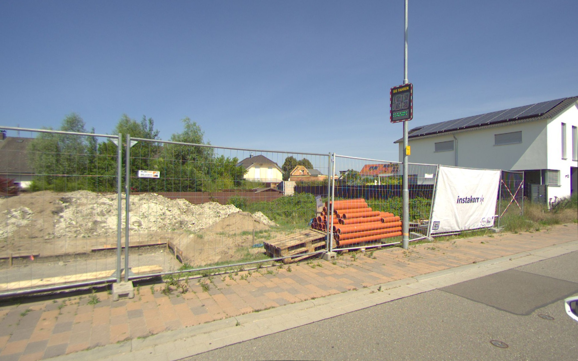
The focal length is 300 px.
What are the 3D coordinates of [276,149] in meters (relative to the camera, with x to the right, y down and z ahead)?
(-0.25, -0.53, 5.02)

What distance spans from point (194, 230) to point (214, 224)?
1405 millimetres

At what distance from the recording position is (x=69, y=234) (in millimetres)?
18468

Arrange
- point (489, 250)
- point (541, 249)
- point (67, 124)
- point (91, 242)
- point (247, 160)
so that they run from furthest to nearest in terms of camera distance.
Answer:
1. point (247, 160)
2. point (67, 124)
3. point (91, 242)
4. point (541, 249)
5. point (489, 250)

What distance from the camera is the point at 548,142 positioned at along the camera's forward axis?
737 inches

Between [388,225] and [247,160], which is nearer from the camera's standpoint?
[388,225]

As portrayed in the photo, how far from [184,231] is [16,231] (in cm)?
946

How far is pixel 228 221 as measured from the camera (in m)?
19.8

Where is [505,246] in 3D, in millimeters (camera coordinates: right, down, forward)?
(5154, 1484, 7136)

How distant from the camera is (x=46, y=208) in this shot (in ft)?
64.9

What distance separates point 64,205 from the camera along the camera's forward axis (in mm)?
20461

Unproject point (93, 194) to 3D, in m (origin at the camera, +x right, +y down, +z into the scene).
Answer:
(-15.12, 0.86, 22.62)

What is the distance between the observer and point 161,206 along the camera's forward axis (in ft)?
76.4

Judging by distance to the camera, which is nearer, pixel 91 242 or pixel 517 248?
pixel 517 248

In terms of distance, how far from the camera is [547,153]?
18.7 m

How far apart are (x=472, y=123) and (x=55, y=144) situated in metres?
35.2

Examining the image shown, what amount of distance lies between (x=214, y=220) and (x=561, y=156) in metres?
23.6

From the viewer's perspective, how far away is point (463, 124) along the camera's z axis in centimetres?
2276

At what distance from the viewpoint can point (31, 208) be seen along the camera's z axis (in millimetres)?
20080

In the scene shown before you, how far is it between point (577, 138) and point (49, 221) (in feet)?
120

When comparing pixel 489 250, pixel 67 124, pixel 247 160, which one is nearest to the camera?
pixel 489 250

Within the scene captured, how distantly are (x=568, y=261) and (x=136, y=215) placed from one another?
2284 cm

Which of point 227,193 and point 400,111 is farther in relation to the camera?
point 227,193
